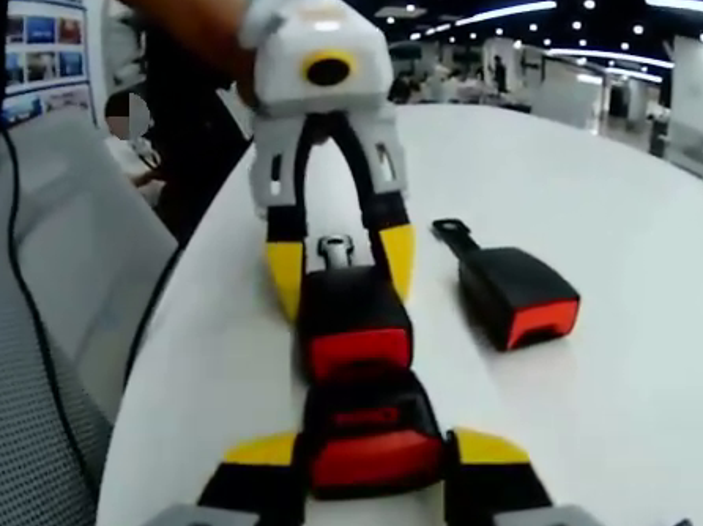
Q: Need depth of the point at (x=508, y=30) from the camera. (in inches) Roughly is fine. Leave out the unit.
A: 167
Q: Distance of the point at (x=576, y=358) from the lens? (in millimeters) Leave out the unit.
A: 146
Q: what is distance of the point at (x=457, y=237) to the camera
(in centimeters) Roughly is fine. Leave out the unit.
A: 25
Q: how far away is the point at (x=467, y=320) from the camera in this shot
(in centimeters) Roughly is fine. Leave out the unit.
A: 18
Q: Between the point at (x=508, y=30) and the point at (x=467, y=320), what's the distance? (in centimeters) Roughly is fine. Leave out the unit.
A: 635
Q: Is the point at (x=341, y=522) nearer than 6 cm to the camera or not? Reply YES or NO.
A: NO
